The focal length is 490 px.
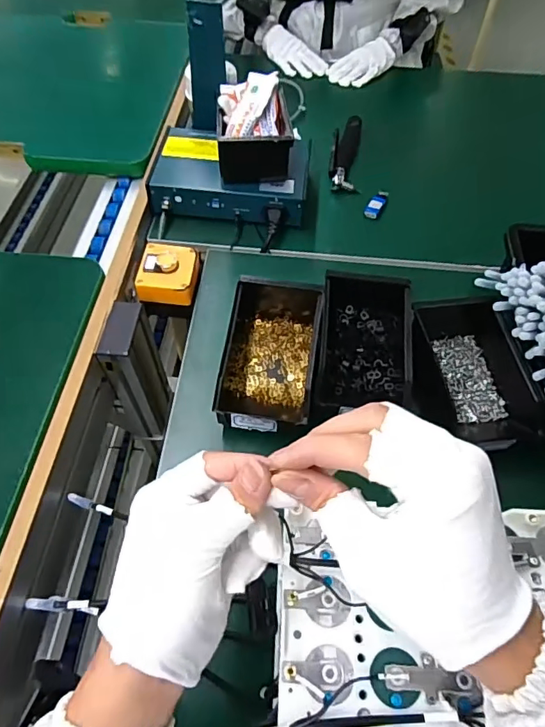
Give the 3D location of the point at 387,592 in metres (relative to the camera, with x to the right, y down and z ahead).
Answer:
(0.052, 0.103, 0.219)

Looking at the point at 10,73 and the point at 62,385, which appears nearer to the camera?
the point at 62,385

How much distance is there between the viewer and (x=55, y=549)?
0.51m

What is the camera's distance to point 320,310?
1.866 feet

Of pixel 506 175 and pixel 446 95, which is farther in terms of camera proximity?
pixel 446 95

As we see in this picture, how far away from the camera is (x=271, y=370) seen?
0.60 metres

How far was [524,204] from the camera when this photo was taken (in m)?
0.90

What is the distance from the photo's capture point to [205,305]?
0.66 metres

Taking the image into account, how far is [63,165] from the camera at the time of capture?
32.29 inches

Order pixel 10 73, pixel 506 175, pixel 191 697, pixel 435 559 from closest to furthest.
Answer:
pixel 435 559
pixel 191 697
pixel 506 175
pixel 10 73

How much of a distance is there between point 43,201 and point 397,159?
2.968ft

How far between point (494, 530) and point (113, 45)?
7.699 ft

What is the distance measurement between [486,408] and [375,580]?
0.41 m

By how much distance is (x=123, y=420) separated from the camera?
0.73 meters

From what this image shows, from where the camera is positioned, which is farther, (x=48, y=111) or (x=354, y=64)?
(x=48, y=111)

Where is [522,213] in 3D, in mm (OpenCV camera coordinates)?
(456, -273, 886)

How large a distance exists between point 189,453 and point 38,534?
0.17m

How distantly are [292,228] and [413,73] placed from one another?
65.1 cm

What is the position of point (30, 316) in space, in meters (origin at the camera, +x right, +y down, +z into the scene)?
(-0.304, -0.059, 0.612)

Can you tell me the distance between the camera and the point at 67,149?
2.08 m

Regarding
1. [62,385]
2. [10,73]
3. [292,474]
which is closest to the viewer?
[292,474]

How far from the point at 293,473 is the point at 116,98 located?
2.29m

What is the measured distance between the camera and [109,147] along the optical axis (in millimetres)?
2151
